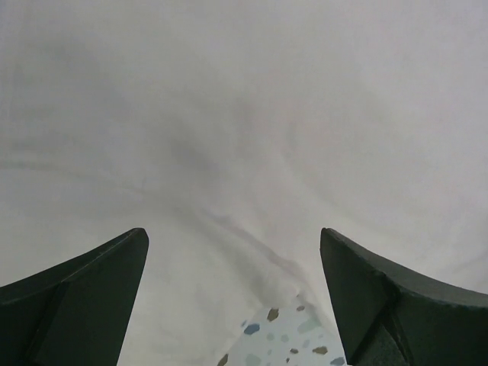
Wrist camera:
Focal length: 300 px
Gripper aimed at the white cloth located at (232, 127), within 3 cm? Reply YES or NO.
YES
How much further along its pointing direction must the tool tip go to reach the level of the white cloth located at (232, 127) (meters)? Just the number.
0.103
